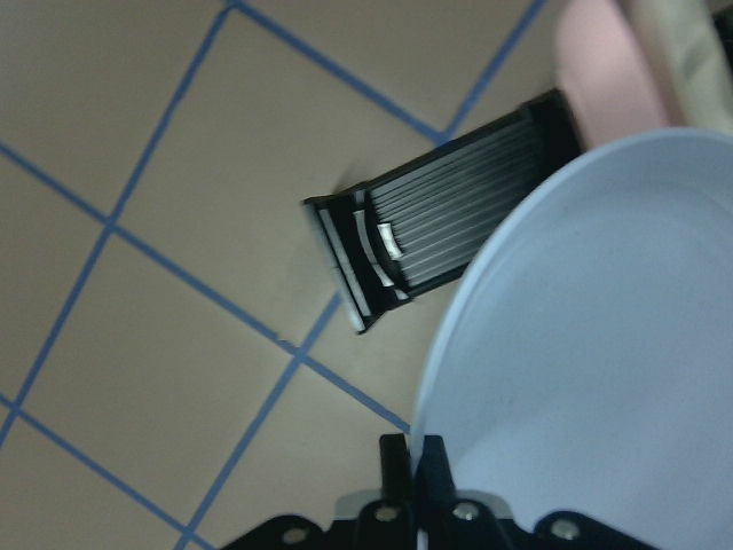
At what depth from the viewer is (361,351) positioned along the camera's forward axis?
0.510m

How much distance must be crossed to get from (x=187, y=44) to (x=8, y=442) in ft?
1.555

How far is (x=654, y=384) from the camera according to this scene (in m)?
0.219

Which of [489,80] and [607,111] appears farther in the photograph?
[489,80]

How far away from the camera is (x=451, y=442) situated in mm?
206

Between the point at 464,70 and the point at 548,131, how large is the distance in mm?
91

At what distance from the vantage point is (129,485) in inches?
22.40

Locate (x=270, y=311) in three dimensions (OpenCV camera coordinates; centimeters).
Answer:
(-9.8, 3.6, 51.8)

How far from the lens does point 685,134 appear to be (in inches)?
7.17

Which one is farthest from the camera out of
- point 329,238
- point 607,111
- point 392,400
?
point 392,400

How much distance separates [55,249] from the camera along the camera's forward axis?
543 mm

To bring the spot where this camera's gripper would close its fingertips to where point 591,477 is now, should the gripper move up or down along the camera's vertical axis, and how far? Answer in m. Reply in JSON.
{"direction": "down", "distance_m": 0.028}

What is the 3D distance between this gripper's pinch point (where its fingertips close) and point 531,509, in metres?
0.093

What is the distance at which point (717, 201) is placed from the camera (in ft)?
0.680

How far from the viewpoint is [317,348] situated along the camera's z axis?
51.6cm

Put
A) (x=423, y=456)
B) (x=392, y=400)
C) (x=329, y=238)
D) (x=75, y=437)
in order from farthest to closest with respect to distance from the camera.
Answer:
(x=75, y=437), (x=392, y=400), (x=329, y=238), (x=423, y=456)

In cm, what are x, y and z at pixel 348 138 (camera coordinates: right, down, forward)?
(-2.1, -12.3, 48.1)

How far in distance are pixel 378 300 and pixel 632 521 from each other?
0.889 feet

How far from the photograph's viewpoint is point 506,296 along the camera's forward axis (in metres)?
0.204

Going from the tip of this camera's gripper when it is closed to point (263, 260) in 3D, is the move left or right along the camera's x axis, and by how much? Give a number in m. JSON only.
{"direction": "left", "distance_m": 0.116}

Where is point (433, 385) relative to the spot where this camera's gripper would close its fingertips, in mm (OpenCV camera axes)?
(10, -20, 23)

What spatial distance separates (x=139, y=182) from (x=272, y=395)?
9.75 inches

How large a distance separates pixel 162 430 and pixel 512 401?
0.451m

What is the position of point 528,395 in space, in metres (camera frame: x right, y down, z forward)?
(0.064, 0.050, 0.217)

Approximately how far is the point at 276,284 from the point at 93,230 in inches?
7.75

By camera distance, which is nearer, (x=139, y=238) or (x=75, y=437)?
(x=139, y=238)
